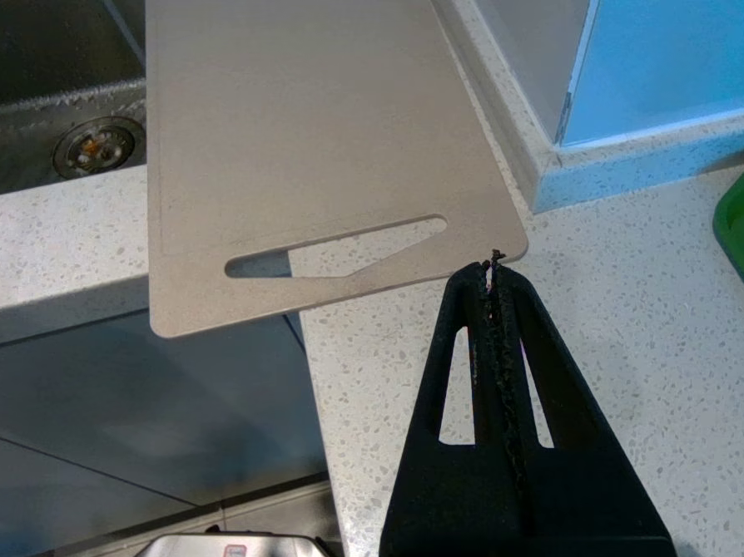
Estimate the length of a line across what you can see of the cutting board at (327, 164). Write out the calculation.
Actual size ~ 25.3 cm
Opposite edges: (148, 168), (494, 161)
Size in the image = sqrt((494 - 148)**2 + (168 - 161)**2) = 346 px
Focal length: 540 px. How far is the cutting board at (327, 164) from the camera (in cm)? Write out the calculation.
Distance = focal length * actual size / size in the image = 540 * 25.3 / 346 = 39.5 cm
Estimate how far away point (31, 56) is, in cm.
67.1
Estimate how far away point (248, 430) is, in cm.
70.2
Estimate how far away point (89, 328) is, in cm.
39.3
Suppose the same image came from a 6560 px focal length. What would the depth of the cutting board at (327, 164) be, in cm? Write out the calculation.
Distance = focal length * actual size / size in the image = 6560 * 25.3 / 346 = 479.7 cm
